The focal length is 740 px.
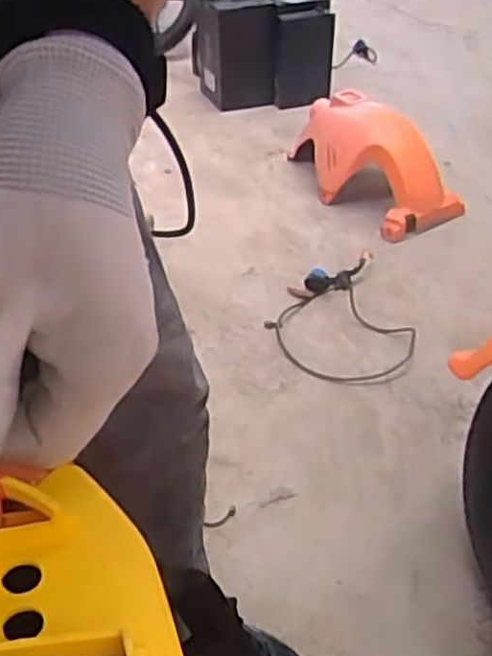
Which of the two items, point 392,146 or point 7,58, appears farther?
point 392,146

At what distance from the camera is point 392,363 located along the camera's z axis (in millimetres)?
1170

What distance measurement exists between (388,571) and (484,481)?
0.169m

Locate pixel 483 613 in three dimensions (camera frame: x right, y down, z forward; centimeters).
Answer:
(27.2, 32.6, 83.9)

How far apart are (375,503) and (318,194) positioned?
0.811 meters

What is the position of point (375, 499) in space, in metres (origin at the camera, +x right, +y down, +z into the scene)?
(0.172, 0.227, 0.975)

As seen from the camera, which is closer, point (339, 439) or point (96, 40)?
point (96, 40)

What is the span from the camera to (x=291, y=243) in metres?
1.477

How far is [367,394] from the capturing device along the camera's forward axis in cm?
113.5

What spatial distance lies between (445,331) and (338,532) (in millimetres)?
480

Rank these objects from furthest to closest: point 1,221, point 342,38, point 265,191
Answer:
point 342,38, point 265,191, point 1,221

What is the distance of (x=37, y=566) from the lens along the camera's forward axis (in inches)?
8.85

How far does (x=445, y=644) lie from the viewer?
0.813 meters

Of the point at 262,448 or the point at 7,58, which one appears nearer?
the point at 7,58

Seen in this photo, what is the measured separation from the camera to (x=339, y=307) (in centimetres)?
127.9

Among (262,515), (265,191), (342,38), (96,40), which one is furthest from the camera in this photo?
(342,38)

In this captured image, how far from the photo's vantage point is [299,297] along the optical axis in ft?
4.319

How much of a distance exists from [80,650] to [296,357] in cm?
100.6

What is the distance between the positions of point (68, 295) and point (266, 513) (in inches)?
30.71

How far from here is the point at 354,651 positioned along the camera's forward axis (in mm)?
813

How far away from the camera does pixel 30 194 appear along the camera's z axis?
22.4 centimetres

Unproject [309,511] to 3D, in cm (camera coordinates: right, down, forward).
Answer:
(8.3, 23.9, 95.9)

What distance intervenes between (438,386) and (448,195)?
605 millimetres
